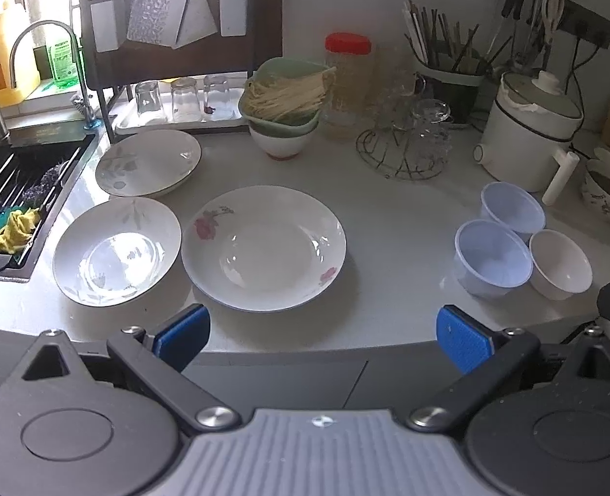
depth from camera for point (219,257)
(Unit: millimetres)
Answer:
About 461 mm.
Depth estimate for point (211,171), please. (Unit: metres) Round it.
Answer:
It's 0.58 m away.
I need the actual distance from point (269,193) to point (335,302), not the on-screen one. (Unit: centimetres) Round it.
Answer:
Roughly 18 cm in a straight line.
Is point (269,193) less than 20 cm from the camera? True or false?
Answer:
false
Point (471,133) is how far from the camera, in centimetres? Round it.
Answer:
It's about 73 cm away.
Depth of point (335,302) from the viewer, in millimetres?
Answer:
That's 433 mm.
